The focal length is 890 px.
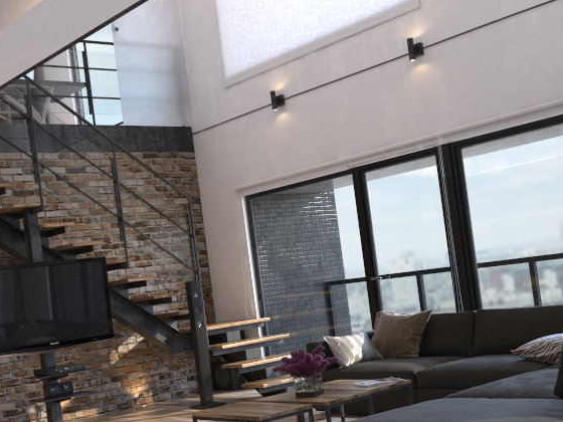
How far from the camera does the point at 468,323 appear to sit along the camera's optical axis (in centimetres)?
686

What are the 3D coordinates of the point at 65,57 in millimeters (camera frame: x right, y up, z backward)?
(-2234, 1588, -9202)

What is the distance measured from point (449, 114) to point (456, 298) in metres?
1.53

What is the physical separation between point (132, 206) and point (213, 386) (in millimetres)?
2573

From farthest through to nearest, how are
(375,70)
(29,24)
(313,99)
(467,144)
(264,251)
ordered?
(264,251)
(313,99)
(375,70)
(467,144)
(29,24)

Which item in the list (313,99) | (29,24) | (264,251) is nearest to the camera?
(29,24)

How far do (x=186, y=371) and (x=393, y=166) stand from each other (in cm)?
325

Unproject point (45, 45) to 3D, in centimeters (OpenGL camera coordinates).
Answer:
(-102, 72, -384)

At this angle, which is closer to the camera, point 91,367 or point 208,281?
point 91,367

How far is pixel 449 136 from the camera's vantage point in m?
7.51

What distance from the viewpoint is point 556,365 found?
5582 mm

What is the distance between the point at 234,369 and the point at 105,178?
2339 millimetres

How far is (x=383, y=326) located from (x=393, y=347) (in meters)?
0.22

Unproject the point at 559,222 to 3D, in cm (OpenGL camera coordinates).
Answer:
(208, -10, -693)

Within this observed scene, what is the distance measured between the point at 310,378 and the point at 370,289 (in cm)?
290

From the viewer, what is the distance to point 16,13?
3.44 metres

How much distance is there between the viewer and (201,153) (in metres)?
9.94

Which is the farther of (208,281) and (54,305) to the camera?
(208,281)

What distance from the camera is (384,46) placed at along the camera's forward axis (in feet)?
26.2

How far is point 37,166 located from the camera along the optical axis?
755 cm

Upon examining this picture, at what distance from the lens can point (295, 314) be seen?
904cm

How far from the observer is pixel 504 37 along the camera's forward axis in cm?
713

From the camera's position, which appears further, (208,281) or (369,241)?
(208,281)
